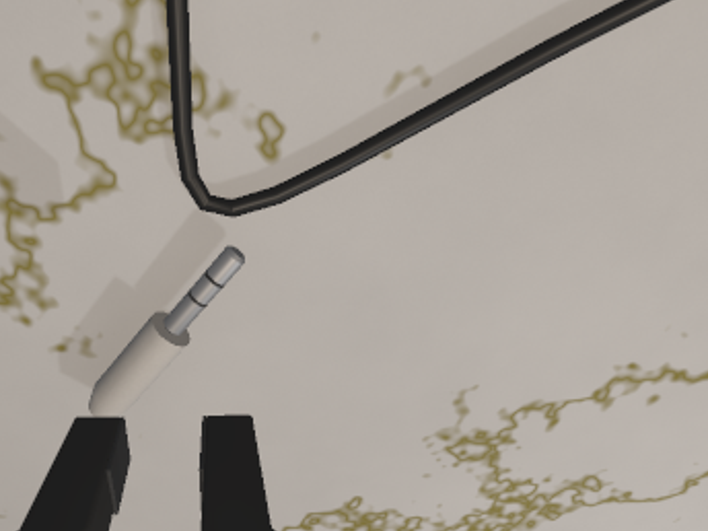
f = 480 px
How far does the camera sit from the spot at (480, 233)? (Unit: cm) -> 14.2 cm.
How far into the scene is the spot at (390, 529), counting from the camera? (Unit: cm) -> 19.7 cm.
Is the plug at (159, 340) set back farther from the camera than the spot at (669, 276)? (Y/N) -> N.
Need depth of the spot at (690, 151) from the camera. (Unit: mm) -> 145 mm.
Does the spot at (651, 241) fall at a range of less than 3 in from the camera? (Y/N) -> N.
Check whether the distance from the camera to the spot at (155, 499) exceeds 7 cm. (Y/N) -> Y.
